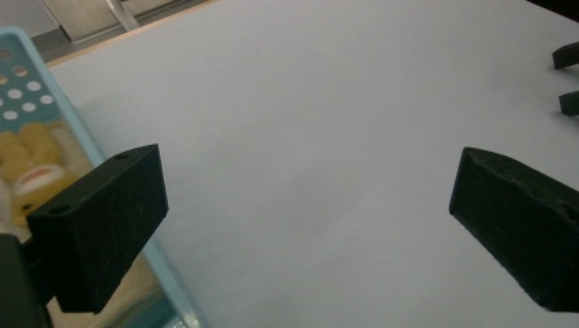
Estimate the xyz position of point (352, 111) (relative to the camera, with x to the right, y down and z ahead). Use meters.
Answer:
(0.062, -0.052, 0.293)

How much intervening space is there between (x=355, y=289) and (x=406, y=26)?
1.074 ft

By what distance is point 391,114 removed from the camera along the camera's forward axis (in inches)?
11.44

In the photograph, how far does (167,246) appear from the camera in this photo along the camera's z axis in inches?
8.58

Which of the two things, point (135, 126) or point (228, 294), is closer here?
point (228, 294)

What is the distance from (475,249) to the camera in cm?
21.9

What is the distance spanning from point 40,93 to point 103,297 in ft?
0.92

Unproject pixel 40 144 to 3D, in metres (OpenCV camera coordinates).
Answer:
(-0.189, -0.015, 0.223)

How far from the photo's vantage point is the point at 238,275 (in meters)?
0.21

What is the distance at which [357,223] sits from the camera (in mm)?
230

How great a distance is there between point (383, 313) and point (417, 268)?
4.1cm

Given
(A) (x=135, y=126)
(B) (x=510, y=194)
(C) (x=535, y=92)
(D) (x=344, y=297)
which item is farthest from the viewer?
(C) (x=535, y=92)

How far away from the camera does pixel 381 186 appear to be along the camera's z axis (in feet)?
0.81

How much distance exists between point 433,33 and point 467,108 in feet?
0.42

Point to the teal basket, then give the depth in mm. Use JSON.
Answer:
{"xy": [66, 103], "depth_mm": 185}

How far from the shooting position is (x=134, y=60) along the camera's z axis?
333 millimetres

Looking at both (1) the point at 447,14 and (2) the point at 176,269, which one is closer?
(2) the point at 176,269

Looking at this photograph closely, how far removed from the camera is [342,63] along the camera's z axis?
33.4cm
